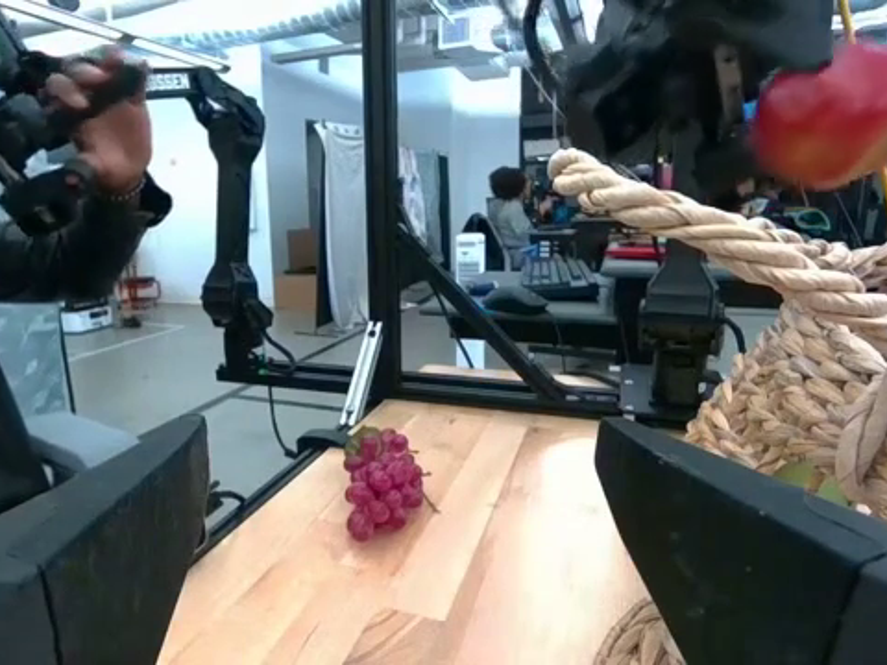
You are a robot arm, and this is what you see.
Q1. By how much should the gripper move forward to bring its tips level with the basket at <830, 399>? No need to be exact.
A1. Something like 8 cm.

Q2. To grab the basket at <830, 399>, do I steer left or right?
A2. Right.

Q3. State whether the glossy red apple at <843, 117> appears left or right of the gripper.
A3. Easy: right.

Q4. What's the forward offset of the glossy red apple at <843, 117> from the fingertips along the tool axis? No need to be exact.
A4. Looks like 19 cm.

Q5. How much do I need to move up or down, in my own frame, to center the gripper on the glossy red apple at <843, 117>? No need to be exact.
A5. Moving 6 cm up aligns it.

